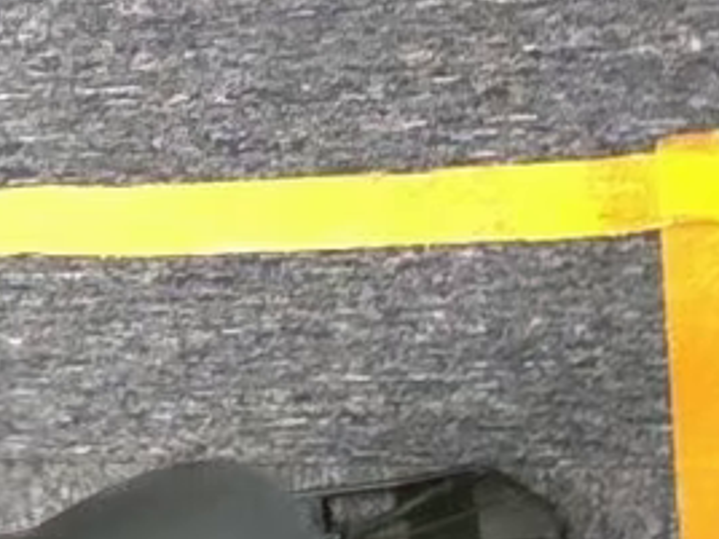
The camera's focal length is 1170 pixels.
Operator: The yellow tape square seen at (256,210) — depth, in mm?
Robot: It's roughly 231 millimetres from the lens.
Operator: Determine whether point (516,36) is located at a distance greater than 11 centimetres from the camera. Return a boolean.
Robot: true
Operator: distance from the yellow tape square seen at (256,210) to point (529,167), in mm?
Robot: Around 54 millimetres.
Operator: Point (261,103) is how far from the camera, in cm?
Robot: 22.5 centimetres, roughly.
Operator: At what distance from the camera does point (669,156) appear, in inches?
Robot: Around 8.4 inches.
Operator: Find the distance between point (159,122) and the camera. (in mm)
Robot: 230 millimetres from the camera.
